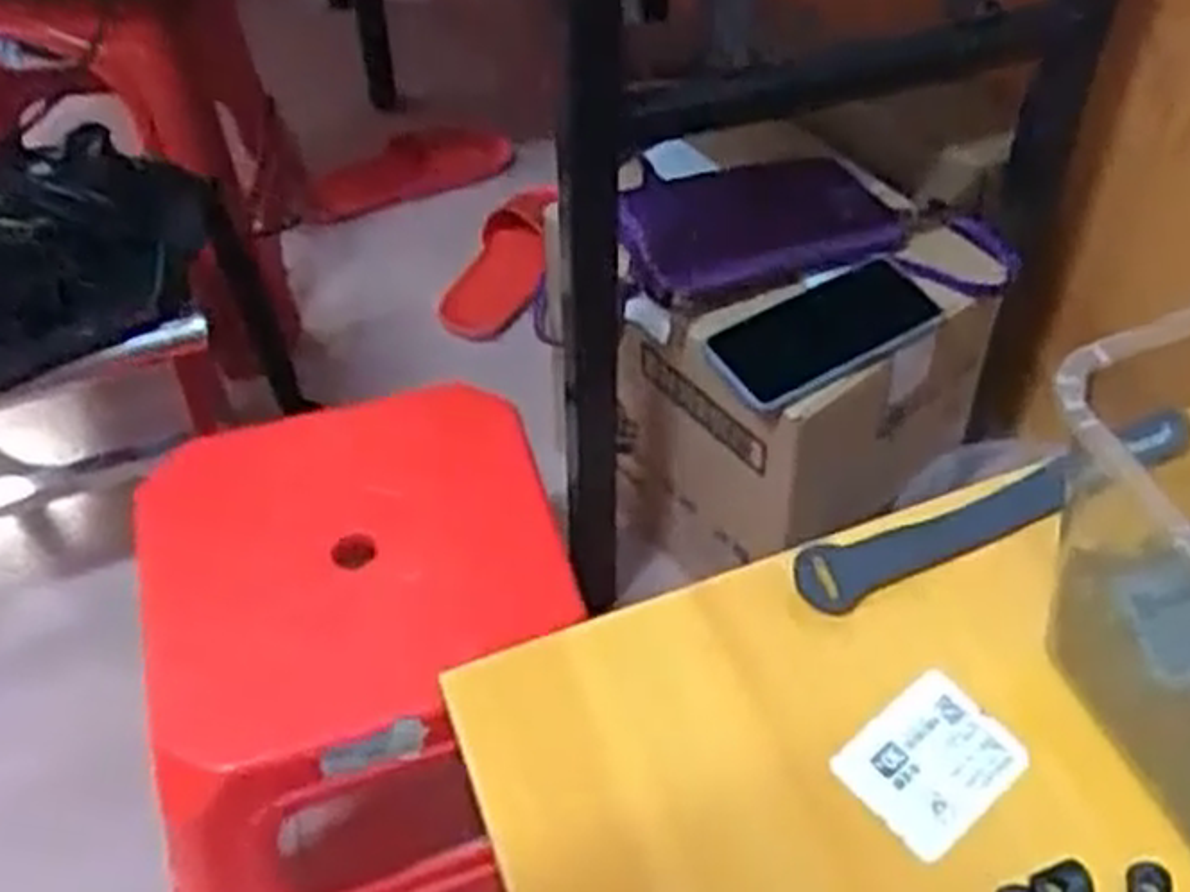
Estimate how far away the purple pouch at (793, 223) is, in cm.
99.3
